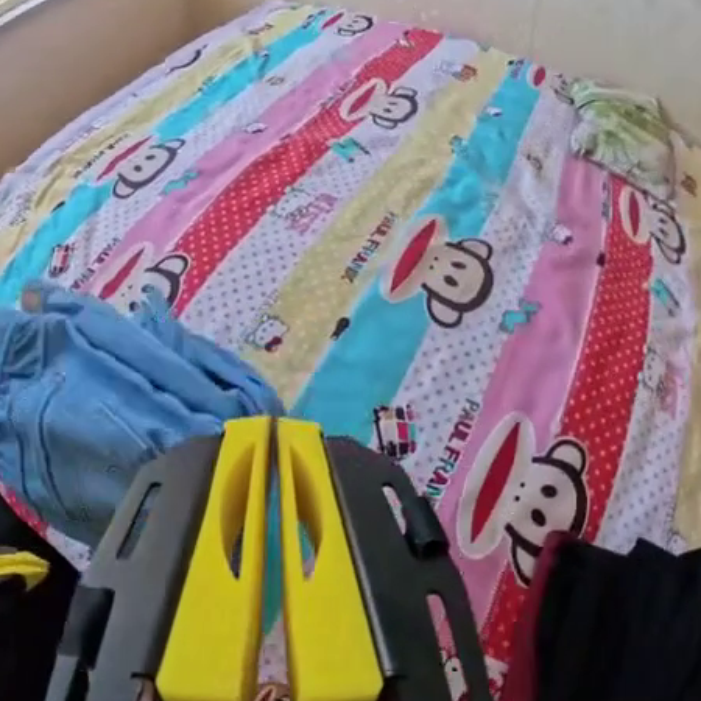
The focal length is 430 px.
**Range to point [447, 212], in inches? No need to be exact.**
The depth is 30 inches.

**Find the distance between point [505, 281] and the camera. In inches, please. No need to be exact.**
27 inches, roughly.

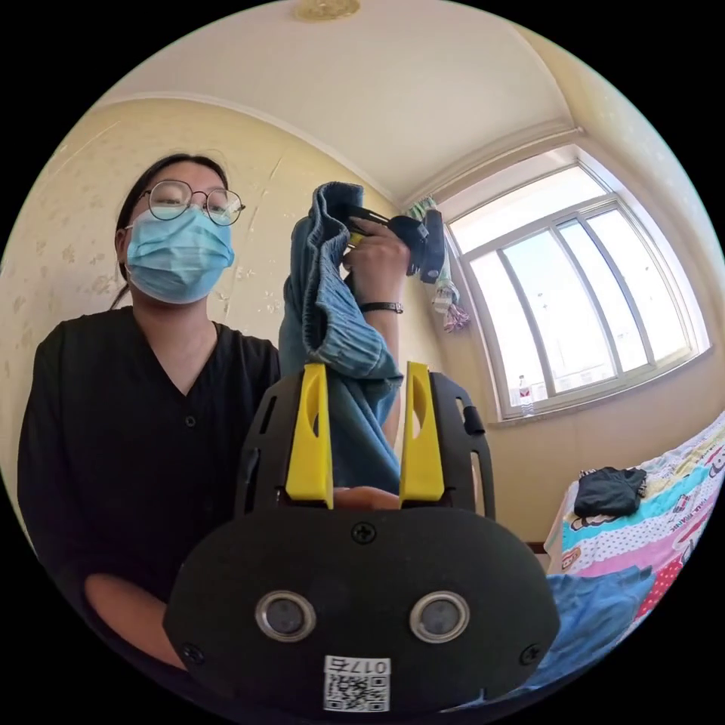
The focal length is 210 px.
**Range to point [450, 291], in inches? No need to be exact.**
The depth is 51 inches.

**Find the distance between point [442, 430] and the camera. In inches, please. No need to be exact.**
3 inches, roughly.

